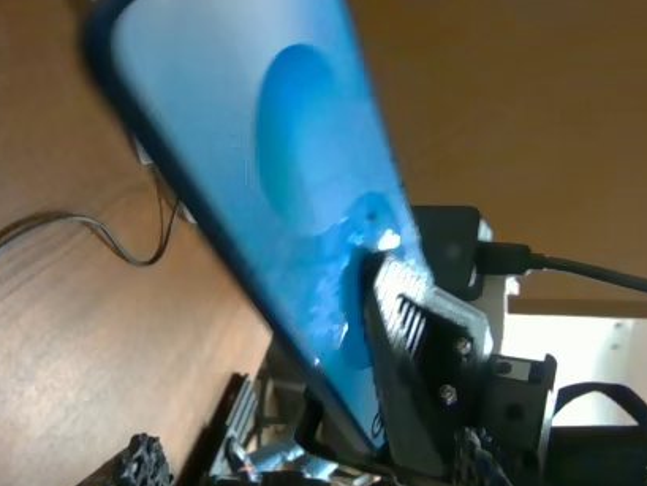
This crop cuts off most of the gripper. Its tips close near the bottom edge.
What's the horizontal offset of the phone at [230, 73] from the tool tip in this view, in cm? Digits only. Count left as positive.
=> 1.5
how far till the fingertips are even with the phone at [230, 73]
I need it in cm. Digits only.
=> 3.5
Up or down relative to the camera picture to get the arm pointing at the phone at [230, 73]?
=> up
